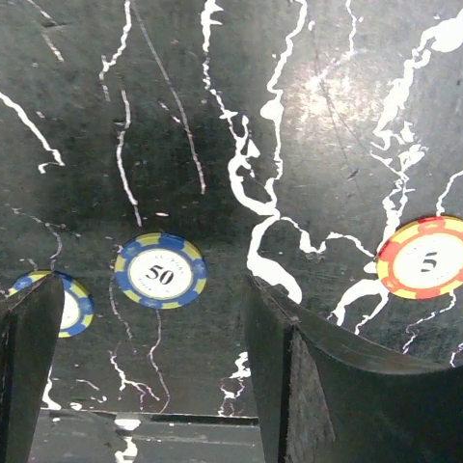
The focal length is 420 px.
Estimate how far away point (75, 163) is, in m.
0.16
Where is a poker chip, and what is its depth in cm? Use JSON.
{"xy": [160, 272], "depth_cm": 18.2}
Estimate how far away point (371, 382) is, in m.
0.05
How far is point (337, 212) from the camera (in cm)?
16.3
